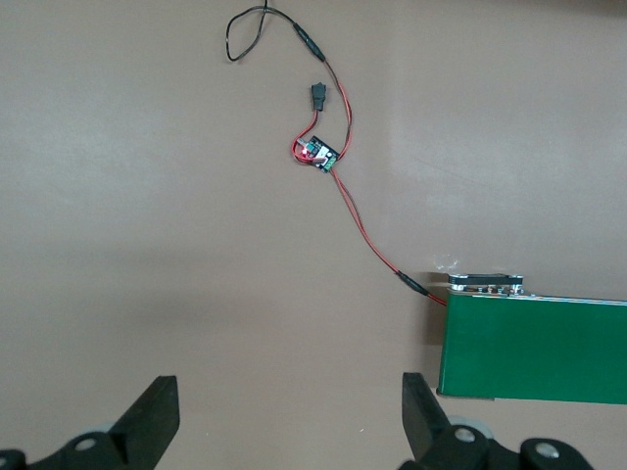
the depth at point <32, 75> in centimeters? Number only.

56

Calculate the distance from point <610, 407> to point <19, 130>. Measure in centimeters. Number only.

103

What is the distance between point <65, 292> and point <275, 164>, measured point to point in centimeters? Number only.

38

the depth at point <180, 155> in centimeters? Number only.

57

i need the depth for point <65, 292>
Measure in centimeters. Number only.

59

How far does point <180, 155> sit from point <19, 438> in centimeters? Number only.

53

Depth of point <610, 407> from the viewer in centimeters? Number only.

62

